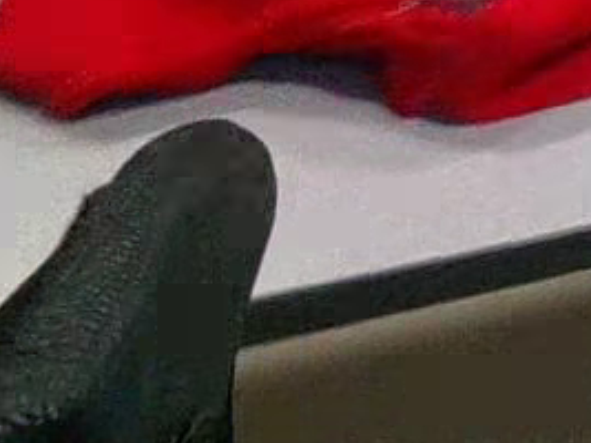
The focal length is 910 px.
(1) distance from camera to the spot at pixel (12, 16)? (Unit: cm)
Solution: 29 centimetres
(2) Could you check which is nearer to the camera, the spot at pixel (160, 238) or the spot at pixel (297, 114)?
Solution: The spot at pixel (160, 238)
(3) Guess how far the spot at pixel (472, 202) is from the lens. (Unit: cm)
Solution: 24 centimetres
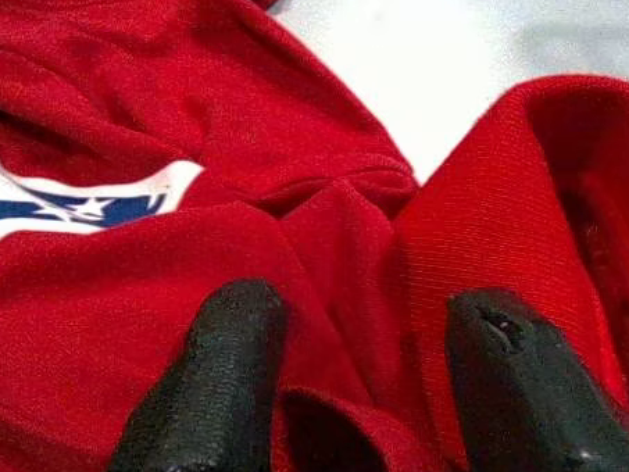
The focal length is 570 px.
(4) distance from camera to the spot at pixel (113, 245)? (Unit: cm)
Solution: 13 centimetres
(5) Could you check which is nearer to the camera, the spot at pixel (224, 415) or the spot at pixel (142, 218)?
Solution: The spot at pixel (224, 415)
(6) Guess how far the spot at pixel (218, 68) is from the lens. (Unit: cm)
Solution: 20 centimetres
